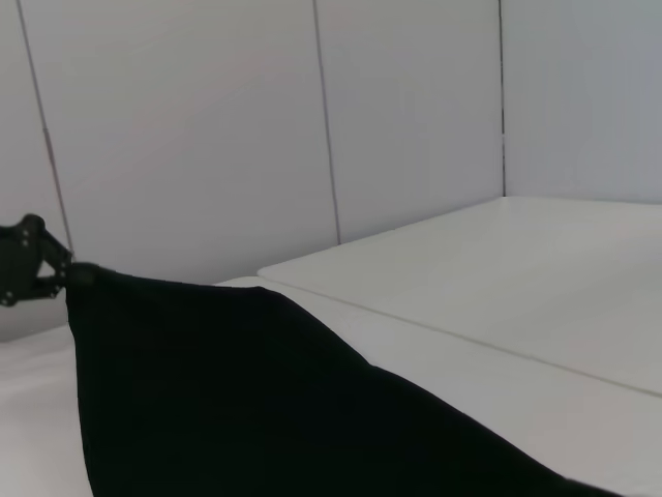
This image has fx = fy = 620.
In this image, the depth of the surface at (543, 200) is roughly 1.156 m.
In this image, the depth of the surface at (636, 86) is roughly 0.987 m.
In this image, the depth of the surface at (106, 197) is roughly 0.805 m.
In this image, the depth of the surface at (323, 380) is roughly 0.484 m.
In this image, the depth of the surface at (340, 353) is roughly 0.533 m.
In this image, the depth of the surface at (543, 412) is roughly 0.434 m.
